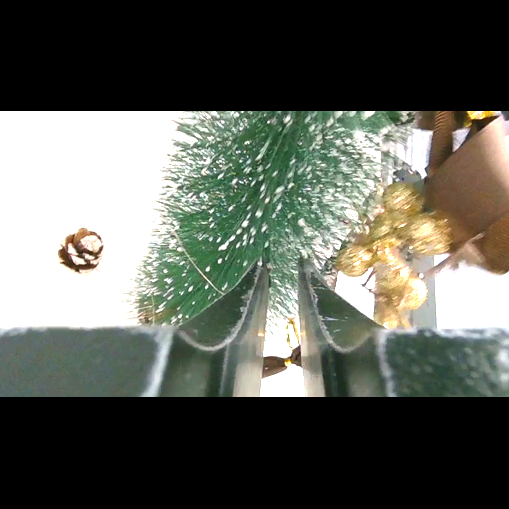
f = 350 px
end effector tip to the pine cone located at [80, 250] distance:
24.6cm
